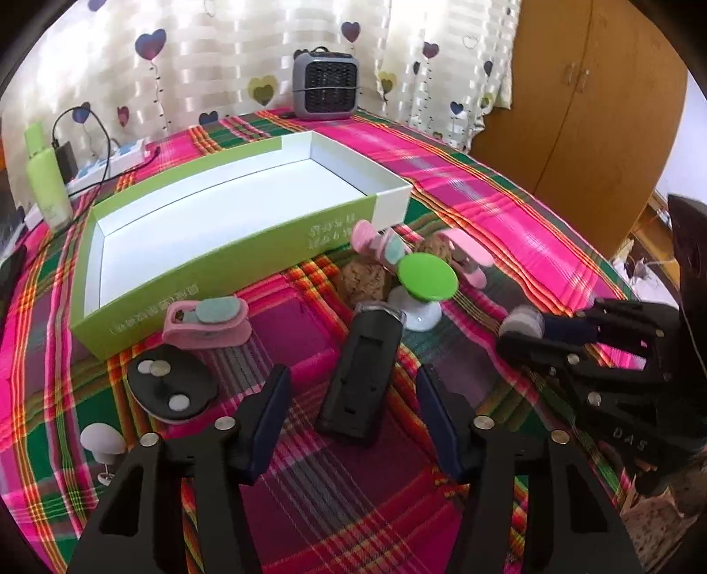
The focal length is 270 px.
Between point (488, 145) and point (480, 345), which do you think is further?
point (488, 145)

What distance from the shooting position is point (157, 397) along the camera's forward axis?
8.8cm

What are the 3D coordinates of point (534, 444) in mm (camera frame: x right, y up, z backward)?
(56, -45, -61)

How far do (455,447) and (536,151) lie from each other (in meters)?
1.082

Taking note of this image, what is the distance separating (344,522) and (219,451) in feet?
0.216

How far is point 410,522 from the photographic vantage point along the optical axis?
0.087 m

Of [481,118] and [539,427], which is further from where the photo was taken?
[481,118]

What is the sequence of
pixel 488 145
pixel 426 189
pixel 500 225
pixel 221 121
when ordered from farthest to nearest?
pixel 488 145
pixel 221 121
pixel 426 189
pixel 500 225

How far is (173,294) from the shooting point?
0.121m

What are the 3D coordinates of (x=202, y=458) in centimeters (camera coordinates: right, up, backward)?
(-4.1, -4.3, -5.7)

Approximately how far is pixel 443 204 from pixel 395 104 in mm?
600

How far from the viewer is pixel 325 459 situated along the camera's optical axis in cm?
10.3

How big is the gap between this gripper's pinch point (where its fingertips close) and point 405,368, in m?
0.027

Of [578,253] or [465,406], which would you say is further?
[578,253]

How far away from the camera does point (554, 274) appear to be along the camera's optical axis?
202 millimetres

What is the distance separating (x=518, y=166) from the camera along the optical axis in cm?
80.2

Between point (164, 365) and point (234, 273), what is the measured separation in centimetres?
6.5

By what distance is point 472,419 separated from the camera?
0.245 feet

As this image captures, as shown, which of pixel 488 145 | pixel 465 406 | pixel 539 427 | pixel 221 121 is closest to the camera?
pixel 465 406

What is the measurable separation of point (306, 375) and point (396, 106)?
78.9cm

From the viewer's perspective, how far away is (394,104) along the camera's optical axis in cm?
62.5

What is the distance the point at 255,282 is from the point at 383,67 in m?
0.730

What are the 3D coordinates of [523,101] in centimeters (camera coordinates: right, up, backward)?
(61.1, 71.5, -63.4)

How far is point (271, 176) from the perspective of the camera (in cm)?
24.3

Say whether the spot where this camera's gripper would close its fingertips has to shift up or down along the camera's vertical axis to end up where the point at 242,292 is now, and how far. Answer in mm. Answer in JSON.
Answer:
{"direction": "up", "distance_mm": 40}

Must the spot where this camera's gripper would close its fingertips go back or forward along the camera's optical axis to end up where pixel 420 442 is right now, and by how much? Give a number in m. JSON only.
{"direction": "back", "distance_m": 0.019}

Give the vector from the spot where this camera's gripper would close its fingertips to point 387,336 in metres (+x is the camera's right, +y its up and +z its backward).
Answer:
(0.016, 0.018, 0.008)
